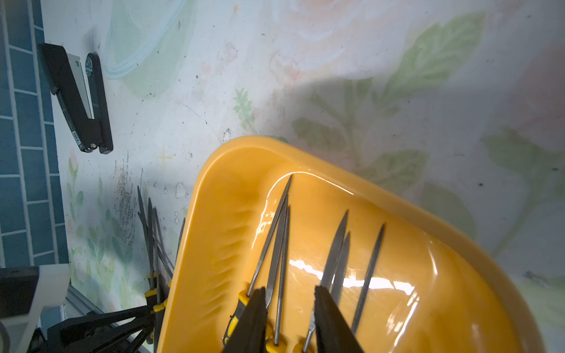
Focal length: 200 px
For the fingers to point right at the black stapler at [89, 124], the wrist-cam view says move up.
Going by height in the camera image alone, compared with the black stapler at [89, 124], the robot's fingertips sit lower.
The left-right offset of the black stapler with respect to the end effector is 0.304m left.
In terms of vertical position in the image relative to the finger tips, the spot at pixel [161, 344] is further down.
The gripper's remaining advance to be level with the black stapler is 0.247m.
